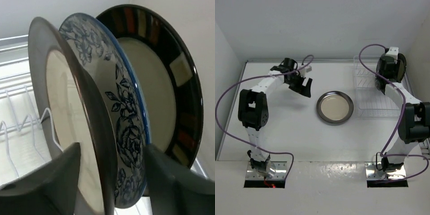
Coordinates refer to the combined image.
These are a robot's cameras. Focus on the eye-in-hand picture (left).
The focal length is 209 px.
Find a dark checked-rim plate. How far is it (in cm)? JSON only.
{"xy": [154, 93], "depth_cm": 22.0}
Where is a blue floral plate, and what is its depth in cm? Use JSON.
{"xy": [122, 109], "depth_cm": 20.2}
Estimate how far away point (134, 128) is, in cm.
19.4
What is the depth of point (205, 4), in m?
0.313
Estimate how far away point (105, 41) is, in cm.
18.1
